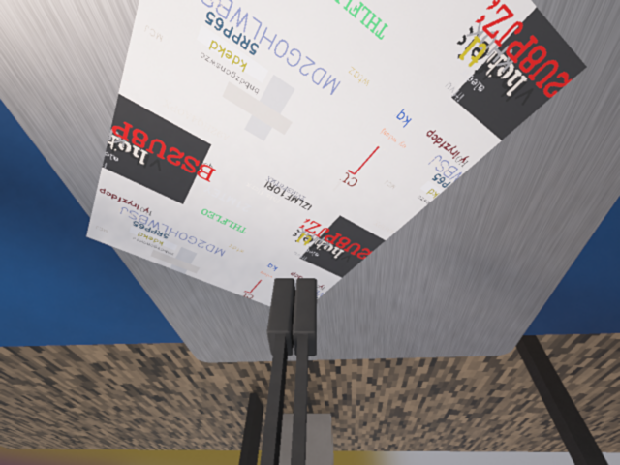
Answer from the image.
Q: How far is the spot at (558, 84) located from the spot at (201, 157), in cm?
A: 21.7 centimeters
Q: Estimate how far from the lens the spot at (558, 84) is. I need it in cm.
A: 17.2 centimeters
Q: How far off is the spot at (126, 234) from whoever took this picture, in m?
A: 0.259 meters
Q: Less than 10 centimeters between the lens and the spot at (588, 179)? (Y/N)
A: N
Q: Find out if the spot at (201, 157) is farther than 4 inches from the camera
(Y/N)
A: Y
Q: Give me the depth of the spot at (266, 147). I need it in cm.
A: 20.2 centimeters
